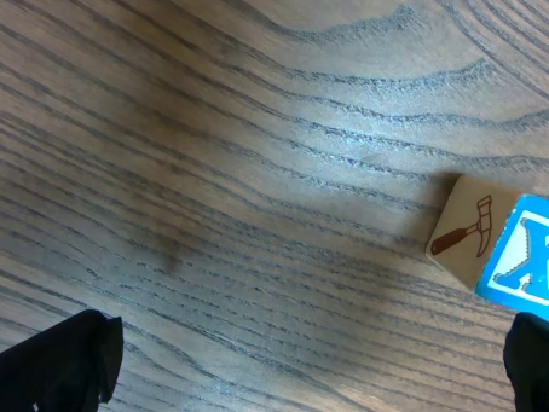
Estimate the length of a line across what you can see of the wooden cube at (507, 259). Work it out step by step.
True size ~ 3.0 cm
Edges: (491, 299), (534, 195)
Size in pixels = sqrt((534 - 491)**2 + (299 - 195)**2) = 113 px
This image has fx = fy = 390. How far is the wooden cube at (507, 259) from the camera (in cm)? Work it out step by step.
Distance = focal length * true size / size in pixels = 390 * 3.0 / 113 = 10.4 cm
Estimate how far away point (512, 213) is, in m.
0.103
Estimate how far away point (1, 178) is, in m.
0.114
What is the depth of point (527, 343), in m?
0.082
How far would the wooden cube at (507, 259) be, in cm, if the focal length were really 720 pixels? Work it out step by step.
Distance = focal length * true size / size in pixels = 720 * 3.0 / 113 = 19.1 cm
